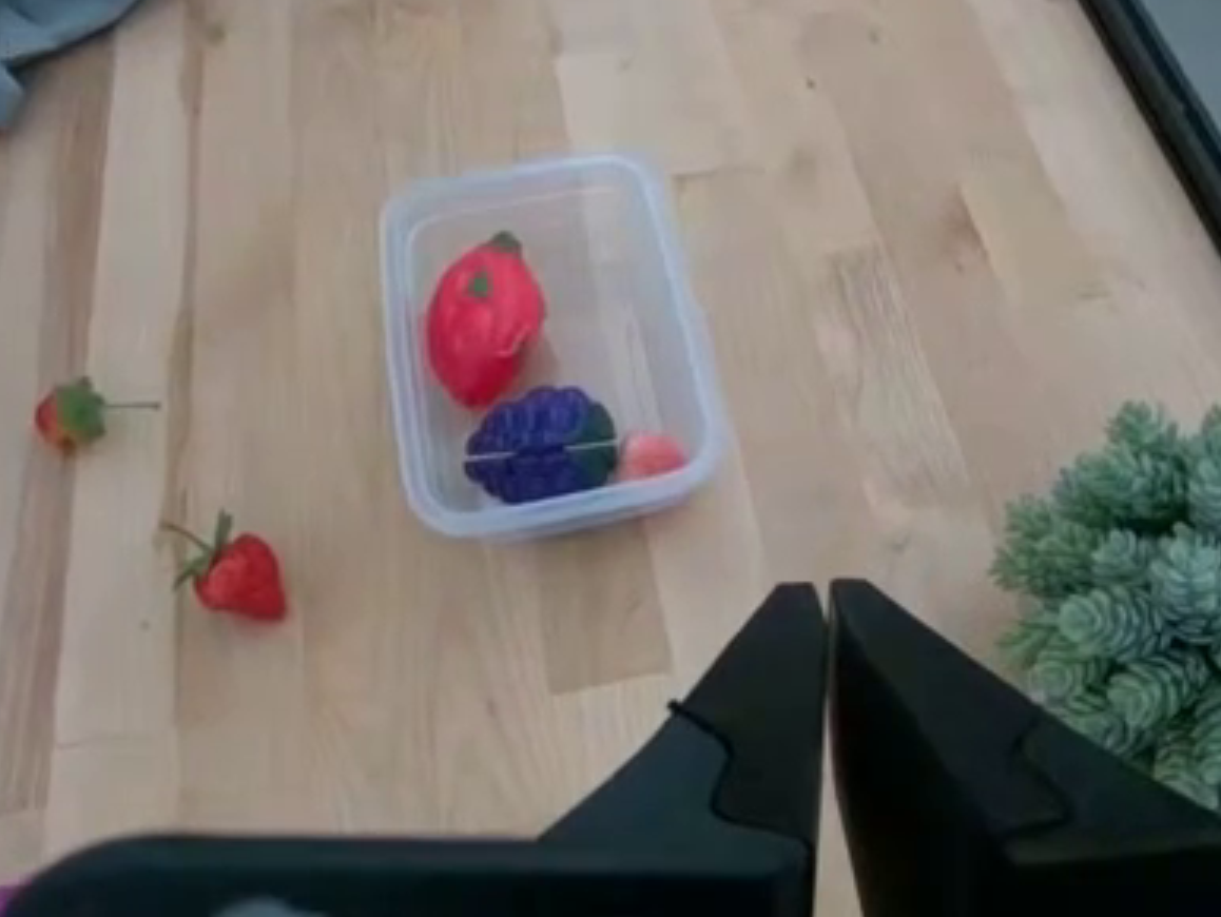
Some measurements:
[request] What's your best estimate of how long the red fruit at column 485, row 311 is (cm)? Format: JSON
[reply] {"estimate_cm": 7.1}
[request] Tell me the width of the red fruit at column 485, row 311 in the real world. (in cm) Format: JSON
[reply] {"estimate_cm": 4.6}
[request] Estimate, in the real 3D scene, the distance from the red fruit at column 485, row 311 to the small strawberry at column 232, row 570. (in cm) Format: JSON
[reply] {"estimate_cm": 14.0}
